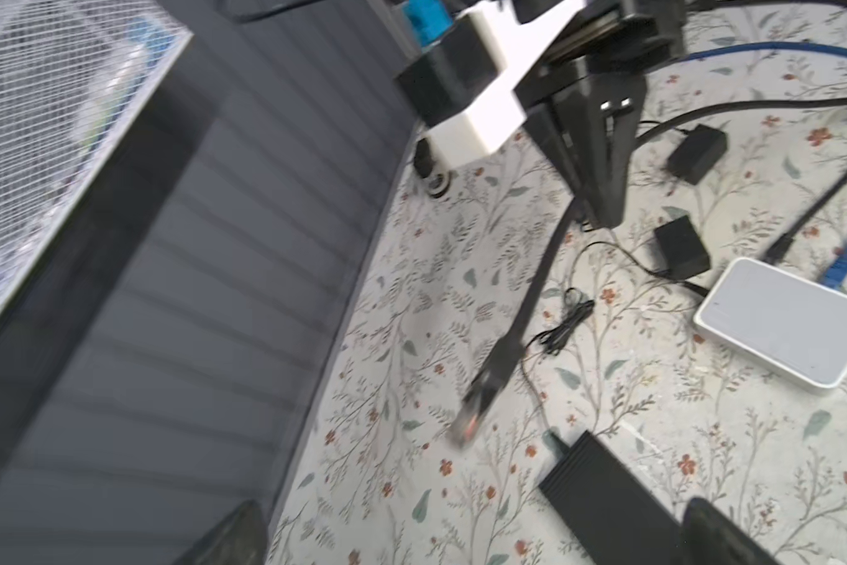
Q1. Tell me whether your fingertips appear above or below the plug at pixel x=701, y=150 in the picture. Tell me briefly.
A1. In the picture, the fingertips are below the plug at pixel x=701, y=150.

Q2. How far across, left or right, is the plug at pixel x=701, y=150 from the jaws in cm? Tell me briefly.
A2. Best guess: 23.9 cm to the right.

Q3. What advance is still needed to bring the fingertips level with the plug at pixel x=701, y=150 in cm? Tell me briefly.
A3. Approximately 37.2 cm.

